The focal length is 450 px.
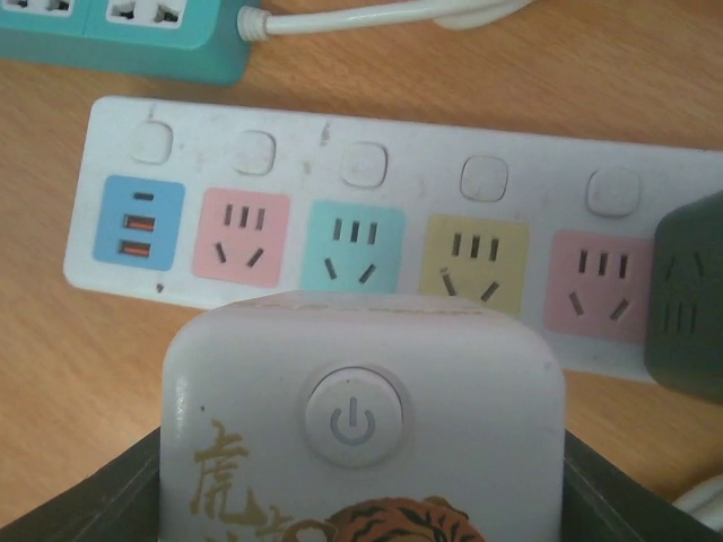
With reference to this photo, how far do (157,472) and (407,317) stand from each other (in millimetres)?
41

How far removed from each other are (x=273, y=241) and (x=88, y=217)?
76mm

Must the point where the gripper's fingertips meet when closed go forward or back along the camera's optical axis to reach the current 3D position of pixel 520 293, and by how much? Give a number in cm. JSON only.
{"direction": "forward", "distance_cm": 5.2}

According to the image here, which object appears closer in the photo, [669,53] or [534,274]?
[534,274]

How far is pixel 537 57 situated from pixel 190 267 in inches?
6.40

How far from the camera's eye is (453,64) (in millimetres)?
187

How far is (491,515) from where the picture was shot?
2.31 inches

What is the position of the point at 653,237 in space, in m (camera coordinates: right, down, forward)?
(0.096, -0.010, 0.144)

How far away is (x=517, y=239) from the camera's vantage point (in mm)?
149

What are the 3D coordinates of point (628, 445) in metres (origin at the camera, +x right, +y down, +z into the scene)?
(0.102, 0.067, 0.166)

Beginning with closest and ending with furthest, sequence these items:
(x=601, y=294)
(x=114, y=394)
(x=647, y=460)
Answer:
(x=601, y=294)
(x=647, y=460)
(x=114, y=394)

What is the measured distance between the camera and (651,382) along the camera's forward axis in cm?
14.1

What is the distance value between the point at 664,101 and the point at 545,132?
47mm

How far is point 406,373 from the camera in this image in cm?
5.8

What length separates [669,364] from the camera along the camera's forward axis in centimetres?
12.5

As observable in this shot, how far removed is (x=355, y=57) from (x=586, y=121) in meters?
0.100

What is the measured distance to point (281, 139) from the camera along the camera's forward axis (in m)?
0.163

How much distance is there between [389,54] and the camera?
0.191 meters

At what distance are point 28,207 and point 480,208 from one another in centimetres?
20.8

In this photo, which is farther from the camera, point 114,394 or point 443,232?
point 114,394

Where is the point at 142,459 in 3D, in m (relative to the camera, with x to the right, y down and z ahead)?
(-0.031, 0.028, 0.064)

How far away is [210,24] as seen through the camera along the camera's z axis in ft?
0.559

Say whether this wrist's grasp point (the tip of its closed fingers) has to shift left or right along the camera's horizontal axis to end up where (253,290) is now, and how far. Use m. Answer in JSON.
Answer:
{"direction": "left", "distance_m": 0.038}

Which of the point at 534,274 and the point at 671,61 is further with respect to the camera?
the point at 671,61

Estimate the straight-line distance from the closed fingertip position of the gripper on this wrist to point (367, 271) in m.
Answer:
0.068

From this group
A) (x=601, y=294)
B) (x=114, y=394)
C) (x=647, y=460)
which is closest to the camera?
(x=601, y=294)

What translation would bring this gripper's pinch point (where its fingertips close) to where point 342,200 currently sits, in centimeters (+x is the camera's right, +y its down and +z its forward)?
(-0.6, -5.8, 6.3)
